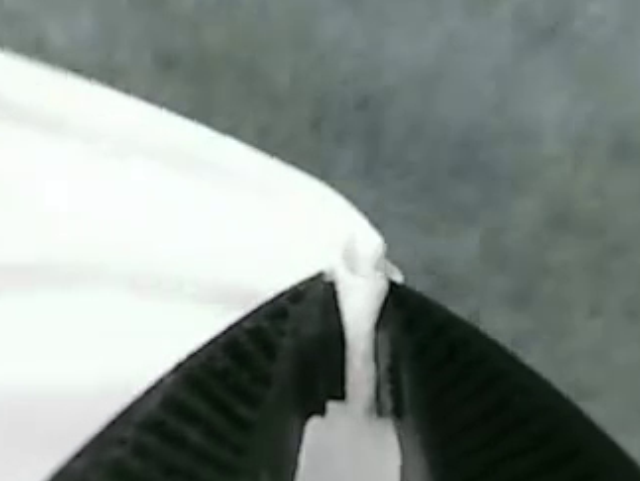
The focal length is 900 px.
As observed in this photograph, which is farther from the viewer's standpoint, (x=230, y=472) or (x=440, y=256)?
(x=440, y=256)

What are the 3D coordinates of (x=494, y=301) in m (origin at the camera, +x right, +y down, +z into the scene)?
(0.038, 0.014, 0.197)

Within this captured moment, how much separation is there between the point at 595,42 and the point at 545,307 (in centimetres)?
6.1

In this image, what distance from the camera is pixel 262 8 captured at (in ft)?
0.62

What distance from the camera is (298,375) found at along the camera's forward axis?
0.386ft

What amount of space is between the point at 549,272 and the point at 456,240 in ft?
0.07

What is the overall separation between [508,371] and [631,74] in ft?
0.36

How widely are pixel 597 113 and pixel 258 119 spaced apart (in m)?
0.08

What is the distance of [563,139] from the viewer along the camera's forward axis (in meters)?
0.20

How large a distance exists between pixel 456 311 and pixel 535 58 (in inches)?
2.33

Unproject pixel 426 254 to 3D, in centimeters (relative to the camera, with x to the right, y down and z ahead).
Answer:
(2.3, 0.3, 19.5)

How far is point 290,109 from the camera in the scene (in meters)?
0.19

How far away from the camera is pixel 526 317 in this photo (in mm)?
198

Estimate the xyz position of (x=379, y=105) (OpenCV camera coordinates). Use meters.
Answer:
(0.013, -0.029, 0.192)

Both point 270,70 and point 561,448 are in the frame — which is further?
point 270,70

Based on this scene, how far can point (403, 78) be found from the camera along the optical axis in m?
0.19

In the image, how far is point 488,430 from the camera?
0.10 m

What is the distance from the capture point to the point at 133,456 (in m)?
0.10

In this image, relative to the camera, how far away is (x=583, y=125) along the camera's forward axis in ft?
0.65

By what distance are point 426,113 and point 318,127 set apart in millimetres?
24
